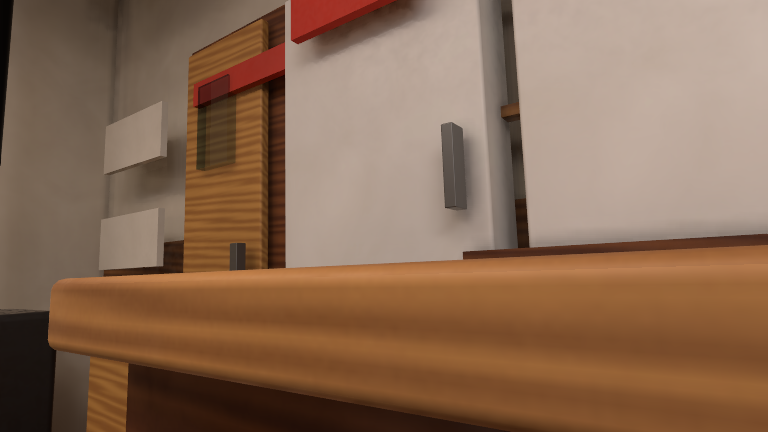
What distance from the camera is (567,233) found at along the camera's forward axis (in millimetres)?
939

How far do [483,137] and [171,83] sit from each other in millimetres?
1986

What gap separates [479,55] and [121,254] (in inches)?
75.98

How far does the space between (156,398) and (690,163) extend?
917mm

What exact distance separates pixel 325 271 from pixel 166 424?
264 millimetres

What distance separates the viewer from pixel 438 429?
225mm

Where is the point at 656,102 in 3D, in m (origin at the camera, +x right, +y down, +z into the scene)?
(0.529, -0.220, 0.865)

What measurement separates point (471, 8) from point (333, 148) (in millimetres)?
539

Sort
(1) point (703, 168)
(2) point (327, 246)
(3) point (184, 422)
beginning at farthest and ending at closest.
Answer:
1. (2) point (327, 246)
2. (1) point (703, 168)
3. (3) point (184, 422)

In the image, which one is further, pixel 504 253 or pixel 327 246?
pixel 327 246

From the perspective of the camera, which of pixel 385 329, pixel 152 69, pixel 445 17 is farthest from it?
pixel 152 69

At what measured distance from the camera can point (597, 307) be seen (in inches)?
5.29

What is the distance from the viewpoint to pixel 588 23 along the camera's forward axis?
951 mm

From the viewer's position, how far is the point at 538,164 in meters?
0.986

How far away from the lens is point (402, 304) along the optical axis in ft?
0.571

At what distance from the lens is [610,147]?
90.5cm

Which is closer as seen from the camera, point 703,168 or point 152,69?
point 703,168

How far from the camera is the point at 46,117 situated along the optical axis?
2478mm

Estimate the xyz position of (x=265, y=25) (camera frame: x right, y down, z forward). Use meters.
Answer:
(-0.460, -0.739, 1.731)

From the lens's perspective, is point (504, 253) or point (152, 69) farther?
point (152, 69)

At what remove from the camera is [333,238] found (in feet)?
4.312

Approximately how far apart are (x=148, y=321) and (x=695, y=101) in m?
0.952

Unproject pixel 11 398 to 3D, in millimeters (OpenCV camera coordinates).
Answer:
(-1375, 674, 1646)
